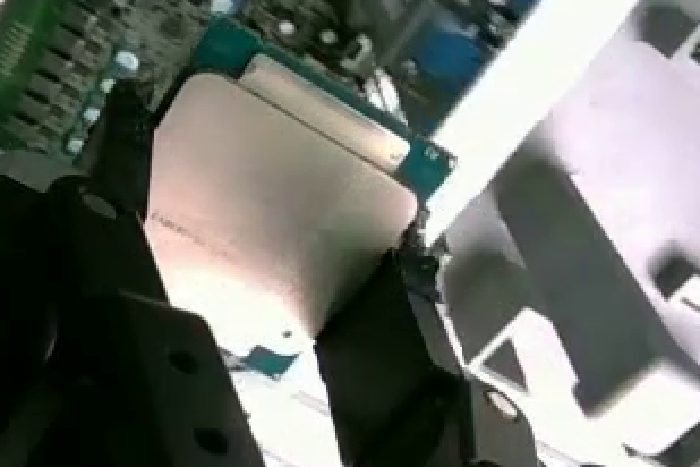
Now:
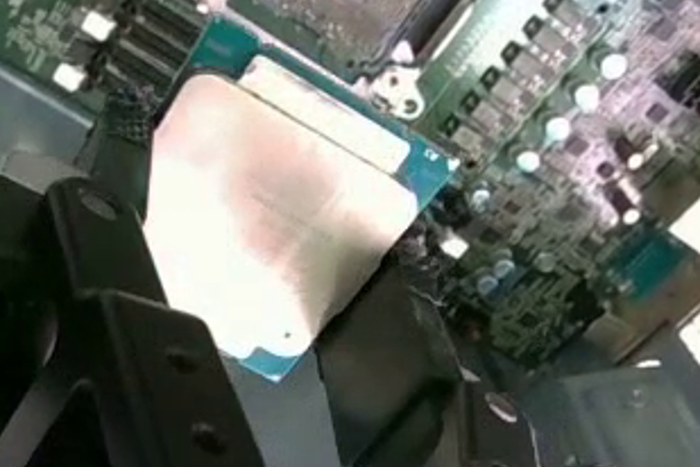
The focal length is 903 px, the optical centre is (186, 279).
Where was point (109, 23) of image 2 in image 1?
out of view
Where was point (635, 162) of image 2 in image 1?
hidden
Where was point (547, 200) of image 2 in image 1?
hidden
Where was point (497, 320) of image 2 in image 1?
hidden
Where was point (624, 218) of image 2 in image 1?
hidden
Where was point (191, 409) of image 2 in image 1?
on the gripper
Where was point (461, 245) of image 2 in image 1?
hidden
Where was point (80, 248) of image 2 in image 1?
on the gripper
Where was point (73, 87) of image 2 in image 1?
out of view
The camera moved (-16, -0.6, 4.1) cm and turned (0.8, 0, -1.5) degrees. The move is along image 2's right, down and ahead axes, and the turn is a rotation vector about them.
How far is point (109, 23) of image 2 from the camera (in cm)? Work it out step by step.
Match in image 1: out of view, so can't triangulate
Depth ≈ 29.0 cm
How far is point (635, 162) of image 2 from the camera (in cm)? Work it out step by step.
Match in image 1: hidden, so can't triangulate
Depth ≈ 31.1 cm
